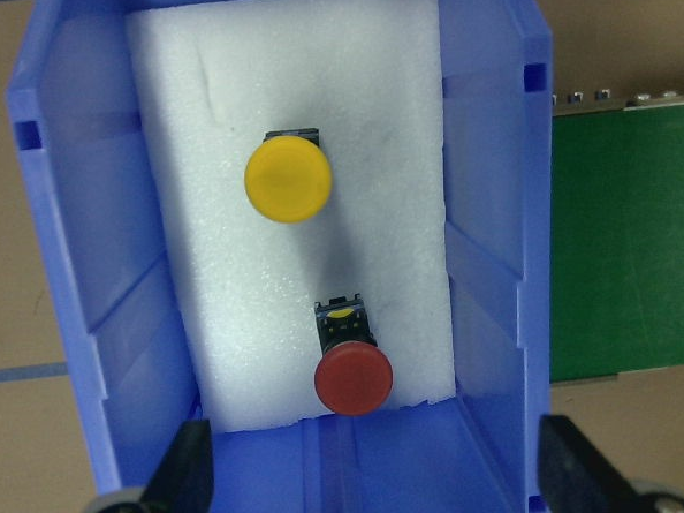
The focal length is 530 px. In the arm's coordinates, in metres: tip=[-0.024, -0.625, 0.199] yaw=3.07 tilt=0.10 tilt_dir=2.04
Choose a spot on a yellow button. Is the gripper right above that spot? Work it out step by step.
Yellow button: at (288, 172)
Where the gripper would land: (336, 277)
Offset right in the picture: about -0.024 m
Offset up in the picture: about 0.071 m
Picture right, in the arm's axes = (cos(yaw), sin(yaw)) = (cos(3.07), sin(3.07)) = (-0.997, 0.072)
Picture up, in the arm's axes = (-sin(yaw), cos(yaw)) = (-0.072, -0.997)
Move = offset right * picture right + offset up * picture up = -0.024 * (-0.997, 0.072) + 0.071 * (-0.072, -0.997) = (0.019, -0.073) m
Goal = tip + move = (-0.024, -0.625) + (0.019, -0.073) = (-0.005, -0.698) m
Length of the move = sqrt(0.019^2 + (-0.073)^2) = 0.075 m
Lined up (within 0.02 m)? 0.075 >= 0.02, so no
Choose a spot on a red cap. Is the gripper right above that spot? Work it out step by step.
Red cap: at (355, 371)
Where the gripper would land: (336, 277)
Offset right in the picture: about 0.004 m
Offset up in the picture: about -0.026 m
Picture right, in the arm's axes = (cos(yaw), sin(yaw)) = (cos(3.07), sin(3.07)) = (-0.997, 0.072)
Picture up, in the arm's axes = (-sin(yaw), cos(yaw)) = (-0.072, -0.997)
Move = offset right * picture right + offset up * picture up = 0.004 * (-0.997, 0.072) + (-0.026) * (-0.072, -0.997) = (-0.002, 0.026) m
Goal = tip + move = (-0.024, -0.625) + (-0.002, 0.026) = (-0.026, -0.599) m
Length of the move = sqrt((-0.002)^2 + 0.026^2) = 0.026 m
Lined up (within 0.02 m)? 0.026 >= 0.02, so no
